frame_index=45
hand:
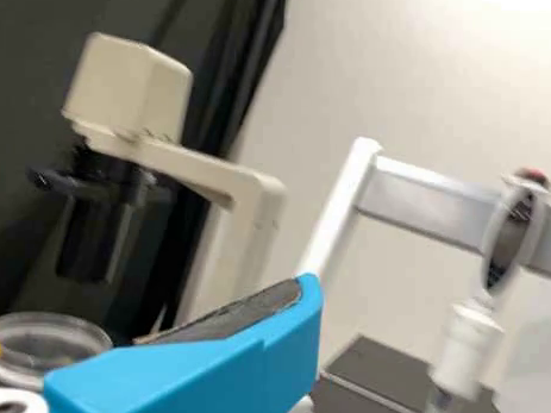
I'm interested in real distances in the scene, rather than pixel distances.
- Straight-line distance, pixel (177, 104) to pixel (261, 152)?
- About 91.4 cm.
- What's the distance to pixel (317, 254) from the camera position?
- About 43.3 cm.
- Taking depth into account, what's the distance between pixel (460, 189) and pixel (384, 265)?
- About 86.4 cm.
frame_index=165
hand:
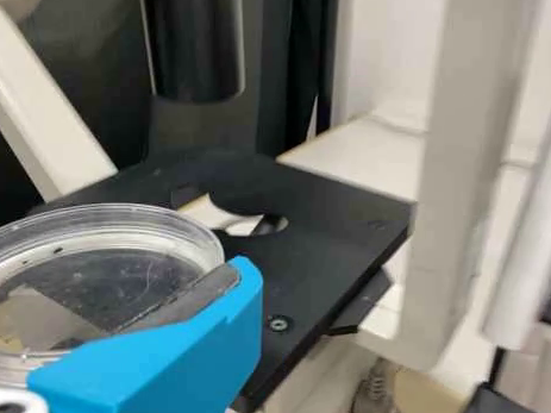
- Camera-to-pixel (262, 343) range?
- About 23.2 cm.
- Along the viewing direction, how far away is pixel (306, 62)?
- About 116.1 cm.
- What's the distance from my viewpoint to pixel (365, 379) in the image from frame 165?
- About 31.4 cm.
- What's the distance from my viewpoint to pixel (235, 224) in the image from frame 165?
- About 32.7 cm.
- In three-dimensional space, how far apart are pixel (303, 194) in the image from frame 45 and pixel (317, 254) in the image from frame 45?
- About 88.8 cm.
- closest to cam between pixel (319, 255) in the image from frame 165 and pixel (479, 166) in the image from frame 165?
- Pixel (479, 166) in the image from frame 165.
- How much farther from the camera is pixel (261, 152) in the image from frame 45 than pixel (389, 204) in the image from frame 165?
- 102.2 cm.
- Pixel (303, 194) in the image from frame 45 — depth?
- About 131.8 cm.
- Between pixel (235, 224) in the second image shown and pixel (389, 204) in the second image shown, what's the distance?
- About 10.0 cm.
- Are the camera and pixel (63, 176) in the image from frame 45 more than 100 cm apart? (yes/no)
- No.
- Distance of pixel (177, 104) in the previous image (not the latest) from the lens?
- About 45.4 cm.
